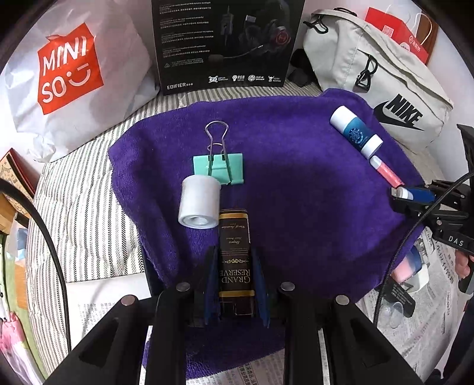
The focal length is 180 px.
### If the purple towel at (323,222) must leave the photo by the nearest side, which way does it travel, left or right?
Right.

### A point one quarter of the way from the small white cap at (343,115) toward the white roll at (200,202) lies on which side of the small white cap at (343,115), right or left?
Left.

### Moving sideways at a steady speed, the purple towel at (323,222) would exit the picture slowest by heading which way, left or right?
Left.

### If the two were slid sideways, each keeping its distance from the camera, until they overlapped in the picture, which of the white roll or the small white cap at (343,115) would be on top?
The white roll.

### Pushing the white roll away from the small white cap at (343,115): right or left, camera view?
Left.

### In image coordinates where y increases downward, which object has the bigger y value: the white roll or the small white cap at (343,115)?
The white roll.

